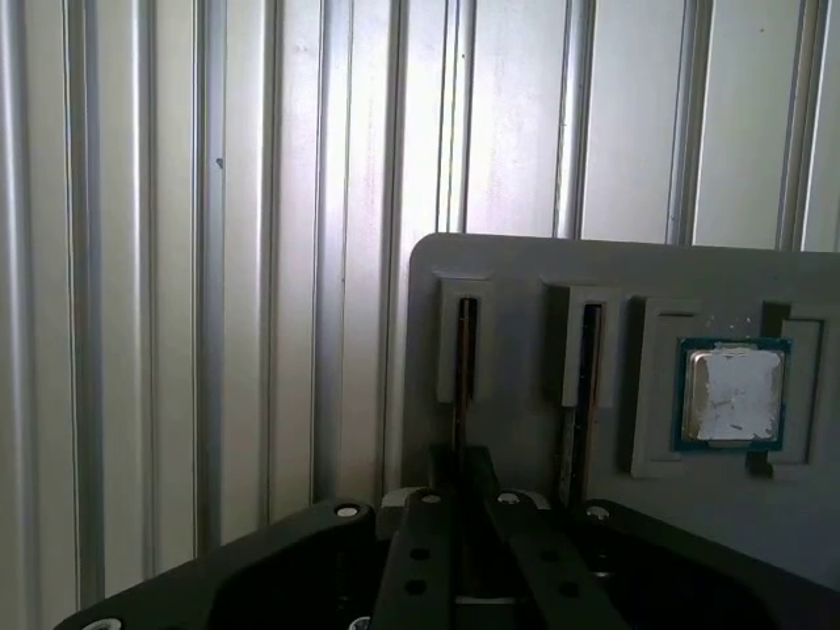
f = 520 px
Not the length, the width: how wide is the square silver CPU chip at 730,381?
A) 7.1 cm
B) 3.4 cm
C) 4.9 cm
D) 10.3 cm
B) 3.4 cm
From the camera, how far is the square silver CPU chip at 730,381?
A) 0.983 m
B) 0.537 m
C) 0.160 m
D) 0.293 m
C) 0.160 m
